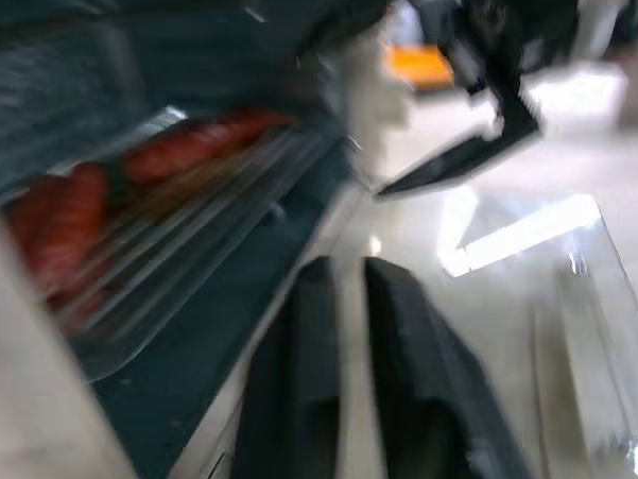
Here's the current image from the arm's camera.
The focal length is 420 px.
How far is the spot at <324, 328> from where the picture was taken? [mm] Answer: 69
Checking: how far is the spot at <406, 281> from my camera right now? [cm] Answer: 8.1
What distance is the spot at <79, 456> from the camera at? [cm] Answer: 9.5
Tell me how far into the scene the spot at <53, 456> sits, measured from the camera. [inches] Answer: 3.6
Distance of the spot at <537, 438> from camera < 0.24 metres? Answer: Yes.
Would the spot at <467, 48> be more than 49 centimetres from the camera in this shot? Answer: No.
